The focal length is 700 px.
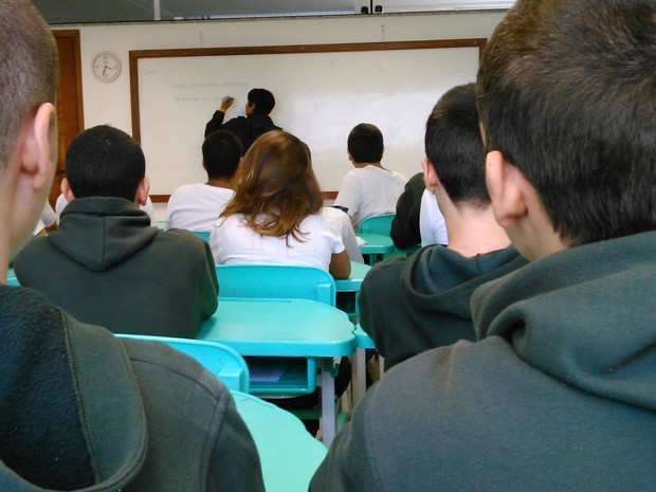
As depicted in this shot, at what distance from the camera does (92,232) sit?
1.73 metres

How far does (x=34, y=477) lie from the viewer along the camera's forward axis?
54cm

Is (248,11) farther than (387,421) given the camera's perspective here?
Yes

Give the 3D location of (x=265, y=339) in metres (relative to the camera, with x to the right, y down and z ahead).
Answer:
(-0.16, 0.24, 1.79)

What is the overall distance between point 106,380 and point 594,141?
48 cm

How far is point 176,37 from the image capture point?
6.05 metres

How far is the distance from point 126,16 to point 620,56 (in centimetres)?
905

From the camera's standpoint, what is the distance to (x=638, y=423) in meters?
0.57

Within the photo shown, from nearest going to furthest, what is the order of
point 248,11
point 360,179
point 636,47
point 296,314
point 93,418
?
point 93,418, point 636,47, point 296,314, point 360,179, point 248,11

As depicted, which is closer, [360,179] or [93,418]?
[93,418]

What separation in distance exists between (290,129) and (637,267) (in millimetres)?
5690

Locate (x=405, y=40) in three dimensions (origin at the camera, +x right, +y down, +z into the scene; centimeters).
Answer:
(65, -173, 589)

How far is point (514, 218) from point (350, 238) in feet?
7.90

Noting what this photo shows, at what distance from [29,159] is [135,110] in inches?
226

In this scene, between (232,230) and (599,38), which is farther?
(232,230)

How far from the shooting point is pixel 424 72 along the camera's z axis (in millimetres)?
5934

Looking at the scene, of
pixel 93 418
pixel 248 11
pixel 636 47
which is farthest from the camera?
pixel 248 11

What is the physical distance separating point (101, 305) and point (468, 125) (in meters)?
1.00

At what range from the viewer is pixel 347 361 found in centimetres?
244

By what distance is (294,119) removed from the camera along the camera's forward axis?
20.1ft

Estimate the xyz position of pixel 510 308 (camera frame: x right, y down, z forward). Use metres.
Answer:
(0.16, 0.06, 0.62)

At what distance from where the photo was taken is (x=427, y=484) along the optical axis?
24.1 inches

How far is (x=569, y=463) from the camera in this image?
58 centimetres
